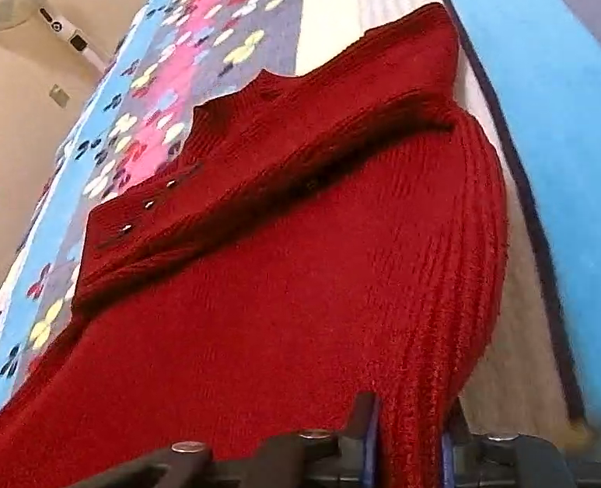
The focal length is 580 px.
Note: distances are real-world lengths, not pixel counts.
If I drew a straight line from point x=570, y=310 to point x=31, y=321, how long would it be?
Looks like 66.7 centimeters.
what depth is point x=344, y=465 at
9.4 centimeters.
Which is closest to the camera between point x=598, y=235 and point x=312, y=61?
Going with point x=598, y=235.
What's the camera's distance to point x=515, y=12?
Looks like 50.8 centimeters.
